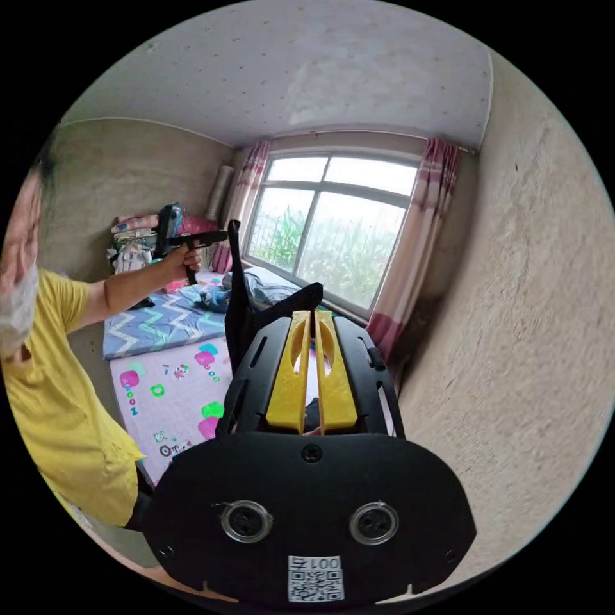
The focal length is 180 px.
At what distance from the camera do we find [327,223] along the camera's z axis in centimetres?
208.0

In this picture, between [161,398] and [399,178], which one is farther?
[399,178]

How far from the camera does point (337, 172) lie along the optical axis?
181.3 cm

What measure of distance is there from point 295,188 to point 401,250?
1796 millimetres

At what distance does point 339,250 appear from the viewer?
81.19 inches

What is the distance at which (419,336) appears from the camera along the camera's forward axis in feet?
5.22

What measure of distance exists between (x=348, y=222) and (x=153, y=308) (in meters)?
2.20

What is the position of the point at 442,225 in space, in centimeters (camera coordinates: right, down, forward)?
(118.1, -78.5, 122.0)

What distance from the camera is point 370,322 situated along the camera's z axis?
1.67 m

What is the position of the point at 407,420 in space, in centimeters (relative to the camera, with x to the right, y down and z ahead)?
(52.5, 56.8, 78.1)

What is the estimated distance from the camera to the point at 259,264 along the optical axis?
2.81m

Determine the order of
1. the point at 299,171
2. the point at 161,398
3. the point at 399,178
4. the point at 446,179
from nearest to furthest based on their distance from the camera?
the point at 161,398
the point at 446,179
the point at 399,178
the point at 299,171

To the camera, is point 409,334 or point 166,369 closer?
point 166,369

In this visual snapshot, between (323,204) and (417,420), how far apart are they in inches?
92.38

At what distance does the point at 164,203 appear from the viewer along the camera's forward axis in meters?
2.11

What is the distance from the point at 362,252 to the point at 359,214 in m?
0.45

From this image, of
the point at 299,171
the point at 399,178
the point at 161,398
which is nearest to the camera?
the point at 161,398

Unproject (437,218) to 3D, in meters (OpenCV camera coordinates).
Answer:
(1.064, -0.794, 1.144)

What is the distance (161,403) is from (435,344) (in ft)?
5.44

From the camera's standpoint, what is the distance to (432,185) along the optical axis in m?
1.06

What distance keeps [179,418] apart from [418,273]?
1890 mm

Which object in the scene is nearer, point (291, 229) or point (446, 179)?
point (446, 179)

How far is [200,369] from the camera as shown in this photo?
3.224ft
